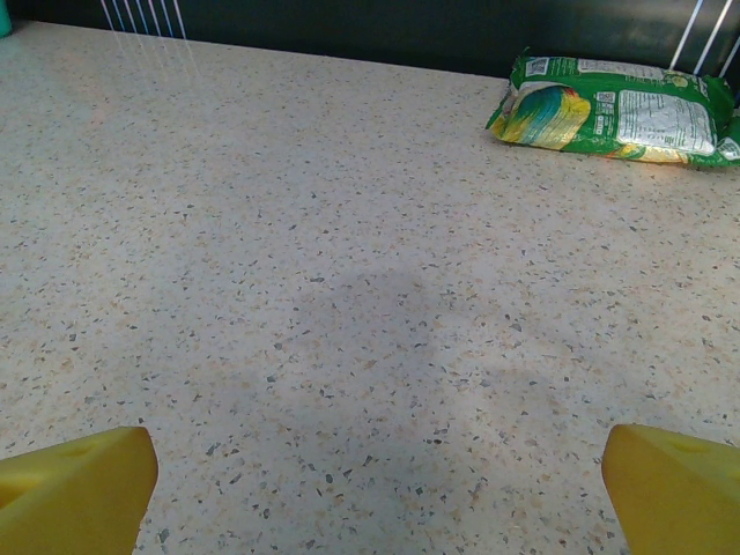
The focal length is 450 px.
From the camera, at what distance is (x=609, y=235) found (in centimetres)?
25.4

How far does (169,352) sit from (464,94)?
0.311 meters

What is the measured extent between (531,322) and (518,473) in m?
0.074

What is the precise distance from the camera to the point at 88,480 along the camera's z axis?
0.244 ft

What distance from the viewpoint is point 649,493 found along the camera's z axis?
7.9 centimetres

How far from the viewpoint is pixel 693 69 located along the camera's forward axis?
36.4 cm

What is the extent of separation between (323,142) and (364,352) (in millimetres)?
190

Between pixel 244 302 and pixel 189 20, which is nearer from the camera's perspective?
pixel 244 302

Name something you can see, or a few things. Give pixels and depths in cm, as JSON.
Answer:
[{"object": "green snack packet", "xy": [613, 110], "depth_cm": 30.6}]

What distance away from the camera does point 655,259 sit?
239 mm

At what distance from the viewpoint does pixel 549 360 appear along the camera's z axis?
198 millimetres

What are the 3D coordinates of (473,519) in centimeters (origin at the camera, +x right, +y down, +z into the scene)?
(3.5, 8.2, 15.5)

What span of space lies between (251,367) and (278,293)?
0.044m

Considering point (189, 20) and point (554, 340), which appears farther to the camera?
point (189, 20)

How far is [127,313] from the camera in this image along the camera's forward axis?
0.733ft

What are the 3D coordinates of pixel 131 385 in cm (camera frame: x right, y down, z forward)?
(-10.4, 4.5, 19.5)

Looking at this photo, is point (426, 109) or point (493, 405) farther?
point (426, 109)

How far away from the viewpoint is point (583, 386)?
189 mm
